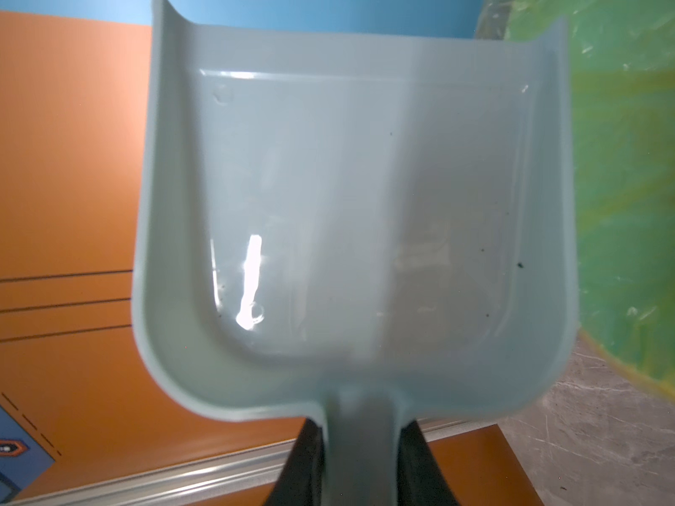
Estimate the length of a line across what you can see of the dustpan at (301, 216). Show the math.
True span ~ 12.5 cm
Edge pixels: (140, 206), (574, 234)
Span in pixels = sqrt((574 - 140)**2 + (234 - 206)**2) = 435 px
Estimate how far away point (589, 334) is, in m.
0.128
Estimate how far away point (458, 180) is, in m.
0.101
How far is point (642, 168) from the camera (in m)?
0.162
